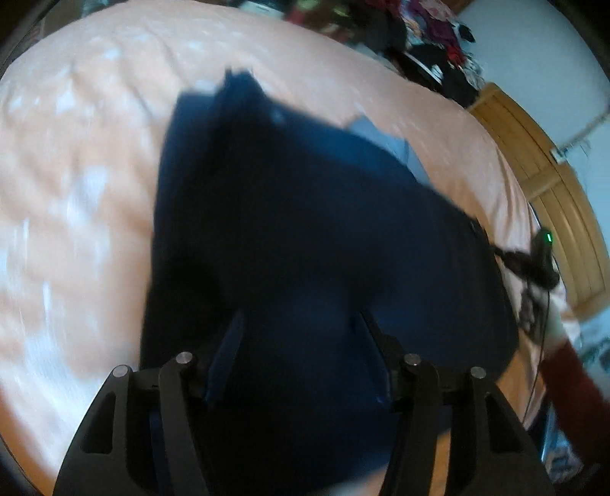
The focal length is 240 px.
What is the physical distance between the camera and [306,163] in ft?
0.62

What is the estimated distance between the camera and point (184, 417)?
0.04 meters

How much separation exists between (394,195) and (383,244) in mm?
73

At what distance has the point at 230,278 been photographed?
123 mm

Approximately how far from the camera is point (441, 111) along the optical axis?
0.77 meters

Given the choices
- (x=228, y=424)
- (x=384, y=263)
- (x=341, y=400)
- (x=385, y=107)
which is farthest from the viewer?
(x=385, y=107)

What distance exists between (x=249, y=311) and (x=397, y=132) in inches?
19.54

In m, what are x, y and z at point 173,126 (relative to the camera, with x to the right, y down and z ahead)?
(-0.104, -0.104, 0.149)

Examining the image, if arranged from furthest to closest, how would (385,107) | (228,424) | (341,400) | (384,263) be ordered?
(385,107)
(384,263)
(341,400)
(228,424)

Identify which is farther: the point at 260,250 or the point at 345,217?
the point at 345,217

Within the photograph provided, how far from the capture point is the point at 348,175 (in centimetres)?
20.7

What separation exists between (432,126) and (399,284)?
2.320ft

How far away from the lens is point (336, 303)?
0.14 metres

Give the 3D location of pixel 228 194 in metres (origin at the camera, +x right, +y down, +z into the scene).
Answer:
(-0.048, -0.040, 0.146)

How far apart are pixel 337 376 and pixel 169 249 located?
117mm

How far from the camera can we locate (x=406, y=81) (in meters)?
0.86

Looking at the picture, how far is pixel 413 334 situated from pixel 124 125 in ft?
0.94

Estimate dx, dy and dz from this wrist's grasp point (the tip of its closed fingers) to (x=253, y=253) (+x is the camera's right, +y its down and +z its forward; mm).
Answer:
(-28, -36, 4)

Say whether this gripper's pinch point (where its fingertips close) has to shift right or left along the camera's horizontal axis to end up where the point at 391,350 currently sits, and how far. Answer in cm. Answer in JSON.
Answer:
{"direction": "right", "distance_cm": 3.5}

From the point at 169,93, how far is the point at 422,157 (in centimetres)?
48.7

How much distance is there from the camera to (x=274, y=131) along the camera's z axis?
0.20 m

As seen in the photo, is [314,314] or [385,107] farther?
[385,107]

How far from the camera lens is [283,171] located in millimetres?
175

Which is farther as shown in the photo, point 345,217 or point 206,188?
point 345,217

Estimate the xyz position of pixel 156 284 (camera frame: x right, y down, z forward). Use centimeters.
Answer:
(-7.6, 1.5, 10.5)

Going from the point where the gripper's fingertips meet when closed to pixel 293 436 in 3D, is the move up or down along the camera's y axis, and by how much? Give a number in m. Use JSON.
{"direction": "down", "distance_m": 0.059}

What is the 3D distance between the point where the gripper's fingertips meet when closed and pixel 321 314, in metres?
0.01
